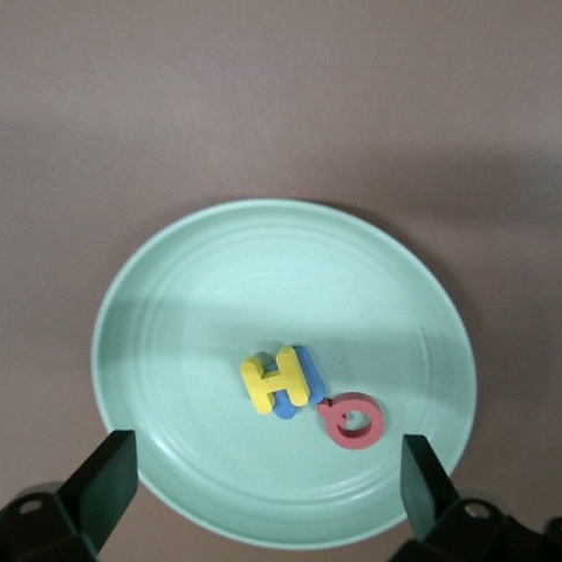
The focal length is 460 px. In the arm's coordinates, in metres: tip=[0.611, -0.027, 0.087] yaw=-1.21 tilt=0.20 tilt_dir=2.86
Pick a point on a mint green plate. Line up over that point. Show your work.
Mint green plate: at (252, 275)
Going straight down, the gripper lands at: (296, 370)
Gap right in the picture: about -0.025 m
Gap up in the picture: about 0.047 m
Picture right, in the arm's axes = (cos(yaw), sin(yaw)) = (cos(-1.21), sin(-1.21)) = (0.353, -0.936)
Picture up, in the arm's axes = (-sin(yaw), cos(yaw)) = (0.936, 0.353)
Move = gap right * picture right + gap up * picture up = -0.025 * (0.353, -0.936) + 0.047 * (0.936, 0.353) = (0.035, 0.040) m
Target = tip + move = (0.611, -0.027) + (0.035, 0.040) = (0.646, 0.013) m
Length of the move = sqrt(0.035^2 + 0.040^2) = 0.053 m
Lined up to begin with (within 0.02 m)? 0.053 >= 0.02, so no
